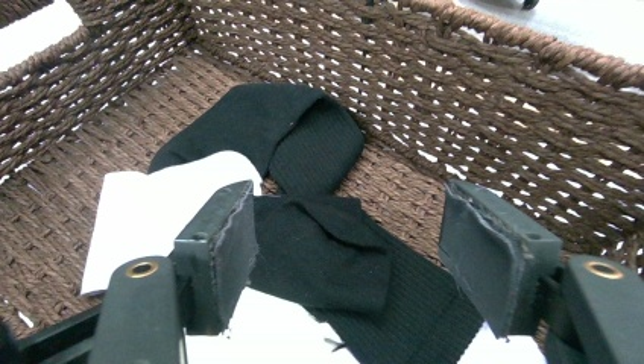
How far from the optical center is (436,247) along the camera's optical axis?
0.215 m

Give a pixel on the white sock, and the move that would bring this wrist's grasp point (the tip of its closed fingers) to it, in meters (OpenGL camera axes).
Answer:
(143,211), offset (-0.125, -0.013, -0.102)

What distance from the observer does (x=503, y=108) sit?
184 mm

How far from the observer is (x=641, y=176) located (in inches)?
6.45

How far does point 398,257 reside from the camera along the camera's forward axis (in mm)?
198

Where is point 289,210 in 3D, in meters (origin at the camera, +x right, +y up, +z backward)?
(-0.019, -0.017, -0.195)

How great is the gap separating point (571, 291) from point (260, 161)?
0.200 m

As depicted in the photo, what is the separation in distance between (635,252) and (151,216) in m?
0.280

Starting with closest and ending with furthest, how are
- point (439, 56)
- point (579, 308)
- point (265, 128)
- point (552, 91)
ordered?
point (579, 308)
point (552, 91)
point (439, 56)
point (265, 128)

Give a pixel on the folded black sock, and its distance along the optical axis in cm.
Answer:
(319, 188), 22.0 cm

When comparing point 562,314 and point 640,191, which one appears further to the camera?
point 640,191

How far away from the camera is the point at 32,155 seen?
244 millimetres

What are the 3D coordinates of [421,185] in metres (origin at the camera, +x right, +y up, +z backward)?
(0.073, -0.003, -0.240)

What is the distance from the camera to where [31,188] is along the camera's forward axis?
0.237m

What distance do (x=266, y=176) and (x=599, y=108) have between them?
0.194 metres

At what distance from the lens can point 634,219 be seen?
0.592 feet

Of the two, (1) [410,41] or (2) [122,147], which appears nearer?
(1) [410,41]

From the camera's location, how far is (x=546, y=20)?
4.582ft

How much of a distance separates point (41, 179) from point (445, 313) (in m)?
0.290
